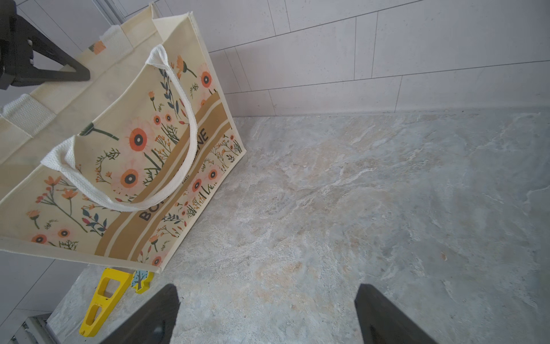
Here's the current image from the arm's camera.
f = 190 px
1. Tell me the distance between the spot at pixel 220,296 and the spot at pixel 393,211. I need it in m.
0.353
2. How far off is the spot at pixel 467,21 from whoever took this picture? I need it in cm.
32.7
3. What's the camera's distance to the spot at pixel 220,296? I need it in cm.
37.2
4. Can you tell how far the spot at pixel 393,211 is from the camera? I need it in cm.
34.4
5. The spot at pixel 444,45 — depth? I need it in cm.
35.8
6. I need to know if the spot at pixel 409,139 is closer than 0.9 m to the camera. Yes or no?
yes
